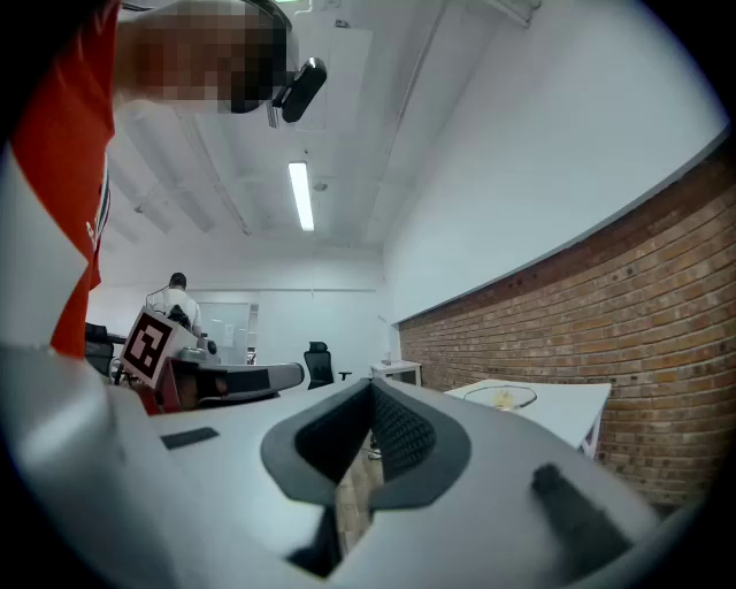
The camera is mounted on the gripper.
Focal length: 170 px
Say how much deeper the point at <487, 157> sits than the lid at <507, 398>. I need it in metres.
0.34

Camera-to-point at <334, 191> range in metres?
2.43

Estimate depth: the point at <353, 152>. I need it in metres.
1.86

